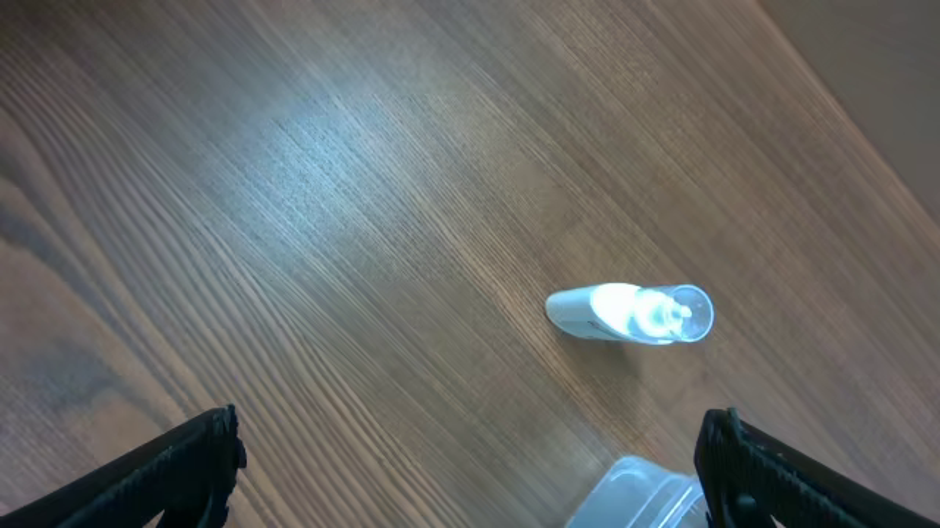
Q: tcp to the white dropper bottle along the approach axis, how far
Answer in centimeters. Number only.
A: 17.1
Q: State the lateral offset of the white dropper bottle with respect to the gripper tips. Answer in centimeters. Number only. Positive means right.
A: 8.5
